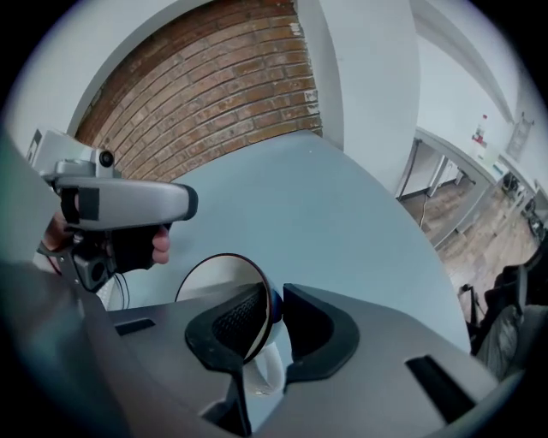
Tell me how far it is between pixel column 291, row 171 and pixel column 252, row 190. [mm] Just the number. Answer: 113
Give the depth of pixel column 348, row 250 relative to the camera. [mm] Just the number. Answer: 171
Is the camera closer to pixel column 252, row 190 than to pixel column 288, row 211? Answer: no
